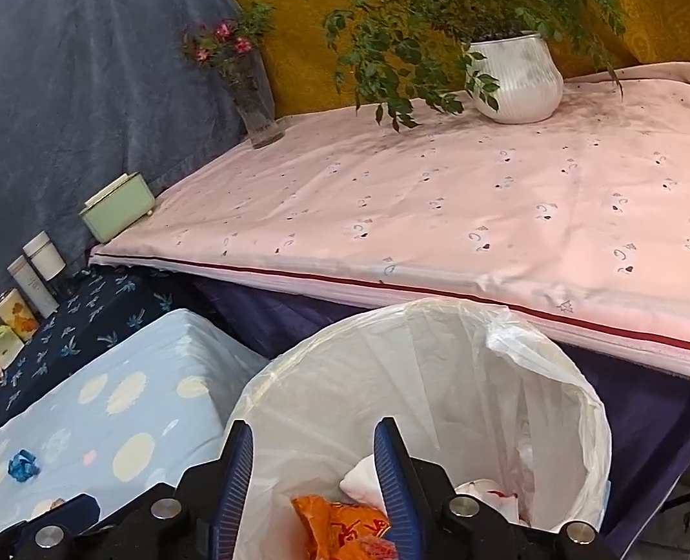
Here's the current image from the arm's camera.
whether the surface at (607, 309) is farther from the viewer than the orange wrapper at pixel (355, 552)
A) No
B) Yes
A)

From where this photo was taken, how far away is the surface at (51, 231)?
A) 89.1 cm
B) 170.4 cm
A)

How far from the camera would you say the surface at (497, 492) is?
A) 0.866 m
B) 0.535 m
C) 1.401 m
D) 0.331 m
D)

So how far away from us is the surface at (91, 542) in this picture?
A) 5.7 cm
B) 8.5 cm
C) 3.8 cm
A)

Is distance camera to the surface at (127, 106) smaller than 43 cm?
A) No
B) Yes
A)

